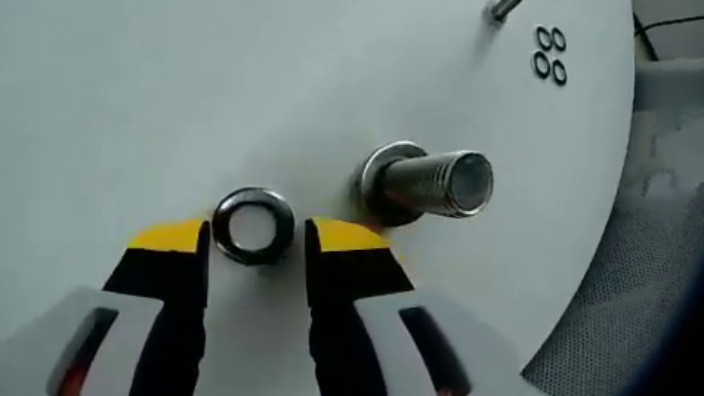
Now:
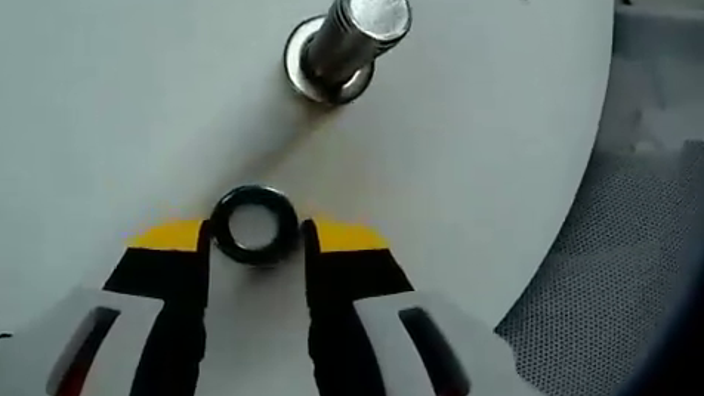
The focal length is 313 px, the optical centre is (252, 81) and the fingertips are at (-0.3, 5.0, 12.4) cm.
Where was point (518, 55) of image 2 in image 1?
[551, 141]
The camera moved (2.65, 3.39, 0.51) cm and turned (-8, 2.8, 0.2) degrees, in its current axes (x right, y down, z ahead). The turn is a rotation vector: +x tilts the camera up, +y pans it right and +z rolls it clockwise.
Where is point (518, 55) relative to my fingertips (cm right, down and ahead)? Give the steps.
In image 1: (551, 141)
Lens distortion: too large to triangulate
Depth by eye ≈ 13.2 cm
Right of the camera ≈ 15.4 cm
Down from the camera ≈ -1.5 cm
Offset = (right, down, depth) - fingertips = (15.4, -1.5, 13.2) - (-0.3, 5.0, 12.4) = (15.7, -6.5, 0.8) cm
Between the fingers? no
